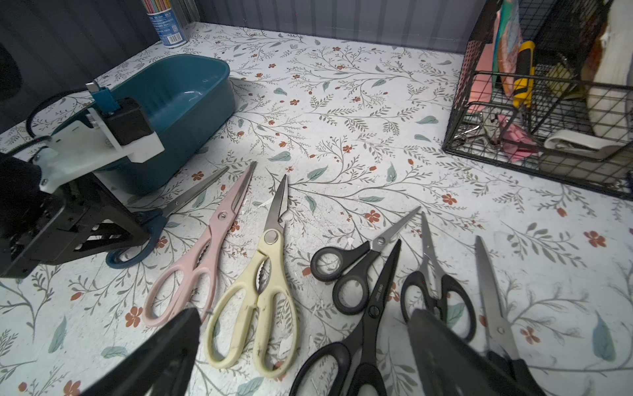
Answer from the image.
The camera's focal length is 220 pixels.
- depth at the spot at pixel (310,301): 21.2 cm
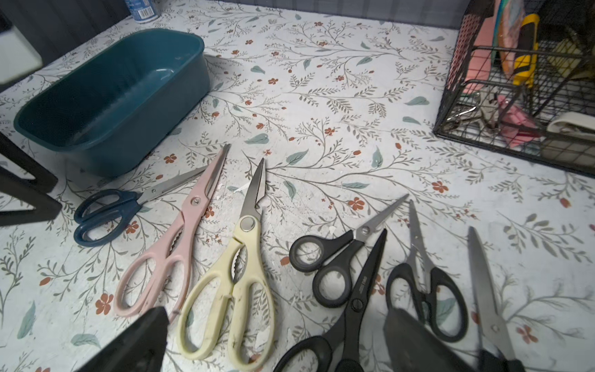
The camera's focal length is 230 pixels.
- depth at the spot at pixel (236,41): 46.3 cm
